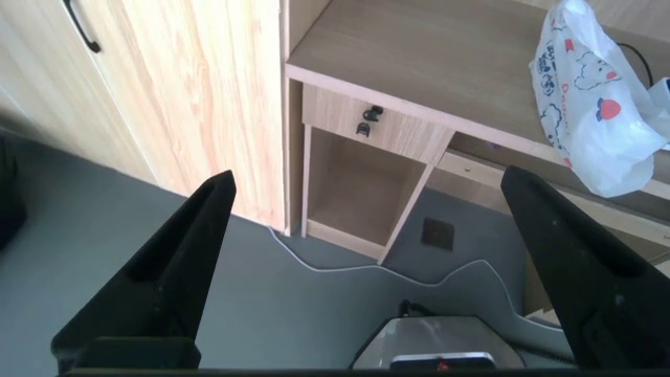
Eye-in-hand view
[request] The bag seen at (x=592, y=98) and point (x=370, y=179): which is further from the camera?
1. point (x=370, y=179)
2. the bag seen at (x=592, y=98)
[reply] 1
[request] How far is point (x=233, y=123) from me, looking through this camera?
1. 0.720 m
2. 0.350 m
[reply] 1
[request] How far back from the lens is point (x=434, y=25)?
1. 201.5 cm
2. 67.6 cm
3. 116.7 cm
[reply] 2
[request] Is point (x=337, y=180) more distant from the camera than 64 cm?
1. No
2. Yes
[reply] 2
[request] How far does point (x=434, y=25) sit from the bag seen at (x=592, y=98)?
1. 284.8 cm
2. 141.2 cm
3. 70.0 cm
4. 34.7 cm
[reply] 4
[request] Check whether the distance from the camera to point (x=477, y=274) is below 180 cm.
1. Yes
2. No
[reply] 1
